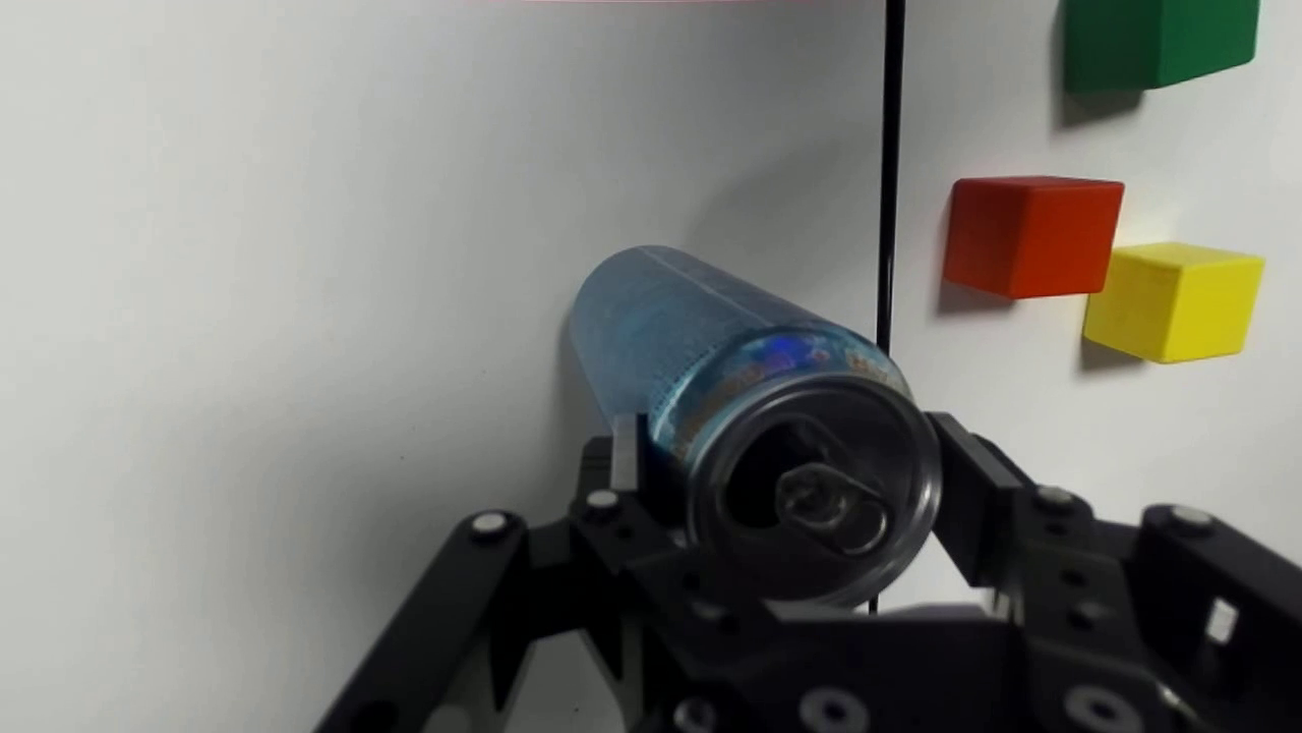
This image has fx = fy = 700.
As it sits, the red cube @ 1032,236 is 5.1cm tall.
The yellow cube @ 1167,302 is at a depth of 33.7cm.
